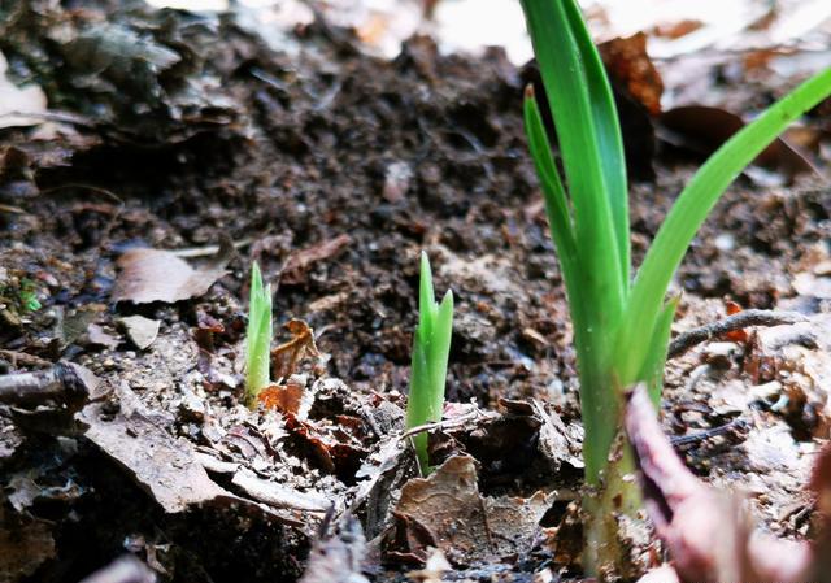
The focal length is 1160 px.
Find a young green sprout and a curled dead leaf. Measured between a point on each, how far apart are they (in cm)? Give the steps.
Young green sprout: pixel (430, 362), depth: about 25.6 cm
Curled dead leaf: pixel (294, 349), depth: about 30.8 cm
Difference across the image: about 3.6 cm
Depth difference = 30.8 - 25.6 = 5.2 cm
Straight-line distance = sqrt(difference across the image^2 + depth difference^2) = sqrt(3.6^2 + 5.2^2) = 6.3 cm
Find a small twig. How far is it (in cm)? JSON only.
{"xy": [730, 327], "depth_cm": 25.7}
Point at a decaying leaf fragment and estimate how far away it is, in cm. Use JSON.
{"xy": [461, 518], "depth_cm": 24.4}
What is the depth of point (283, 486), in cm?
25.2
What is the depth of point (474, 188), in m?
0.397
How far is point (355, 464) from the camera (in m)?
0.266
